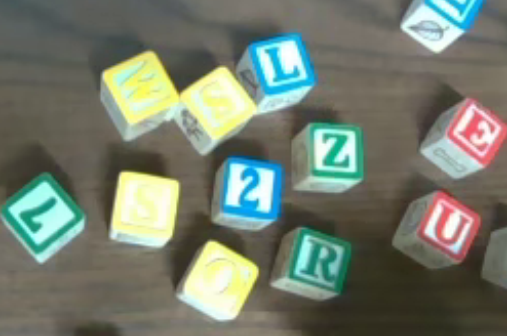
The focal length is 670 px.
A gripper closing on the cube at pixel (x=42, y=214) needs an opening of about 3.2 centimeters.
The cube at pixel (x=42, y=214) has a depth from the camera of 31.7 centimeters.
